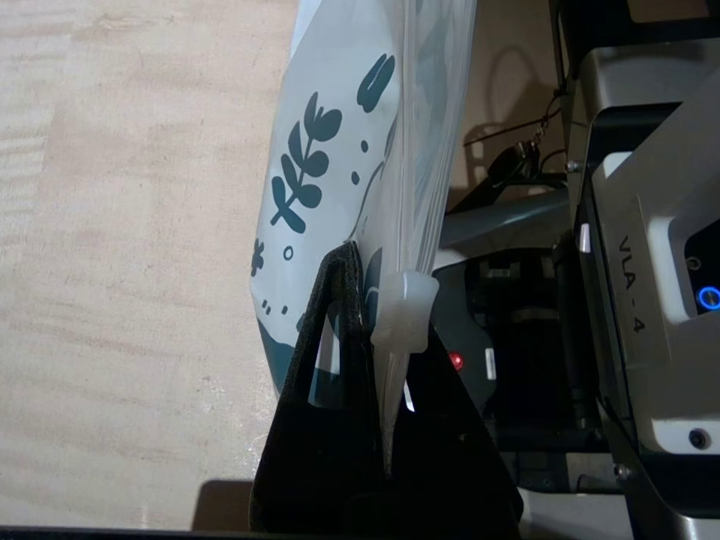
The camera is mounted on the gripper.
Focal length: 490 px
Estimate depth: the point at (205, 232). Give it in inches. Roughly is fine. Number only. 7
Estimate depth: the point at (592, 200). Give it in inches. Roughly is fine. Number only. 14
Estimate depth: the point at (607, 98). Give it in inches. Roughly is fine. Number only. 14
Estimate depth: the point at (137, 151). Give it in inches. Roughly is fine. Number only. 7
Estimate depth: the point at (198, 310). Give it in inches. Roughly is fine. Number only. 6
